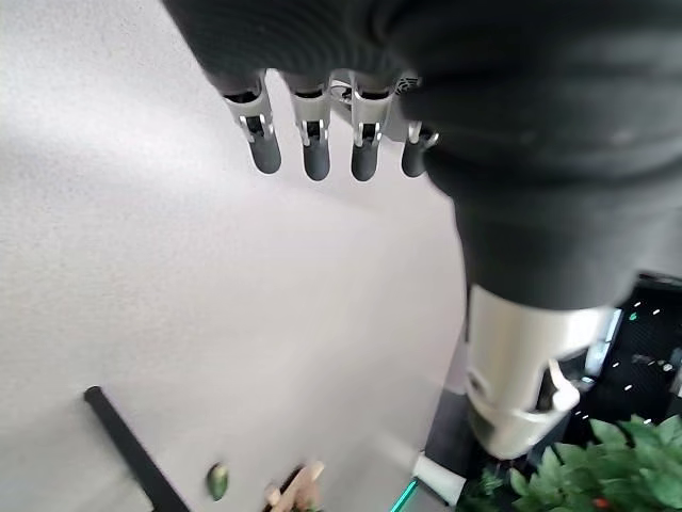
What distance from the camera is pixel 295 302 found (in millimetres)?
851

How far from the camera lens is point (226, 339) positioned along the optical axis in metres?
0.738

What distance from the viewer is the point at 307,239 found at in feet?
2.724

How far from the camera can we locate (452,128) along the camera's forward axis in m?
0.062

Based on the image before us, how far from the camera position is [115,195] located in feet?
1.739

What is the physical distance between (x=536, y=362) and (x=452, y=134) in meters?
0.052

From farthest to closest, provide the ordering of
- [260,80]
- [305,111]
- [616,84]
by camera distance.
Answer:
[305,111], [260,80], [616,84]

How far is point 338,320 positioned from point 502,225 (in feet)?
3.035

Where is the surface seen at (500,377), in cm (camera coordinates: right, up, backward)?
(3.7, -2.5, -8.1)

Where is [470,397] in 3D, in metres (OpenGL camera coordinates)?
(0.034, -0.034, -0.093)

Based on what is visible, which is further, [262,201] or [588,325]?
[262,201]

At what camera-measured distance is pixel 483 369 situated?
84 millimetres

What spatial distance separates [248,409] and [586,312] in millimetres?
872

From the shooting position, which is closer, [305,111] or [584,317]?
[584,317]

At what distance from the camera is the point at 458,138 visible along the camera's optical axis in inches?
2.47

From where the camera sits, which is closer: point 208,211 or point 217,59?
point 217,59

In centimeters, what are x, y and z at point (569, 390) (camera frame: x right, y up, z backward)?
(5.2, -2.7, -7.9)

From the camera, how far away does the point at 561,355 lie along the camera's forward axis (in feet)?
0.240

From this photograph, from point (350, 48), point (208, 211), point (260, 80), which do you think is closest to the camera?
point (350, 48)

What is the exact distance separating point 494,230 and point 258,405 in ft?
2.901

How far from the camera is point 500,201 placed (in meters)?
0.062
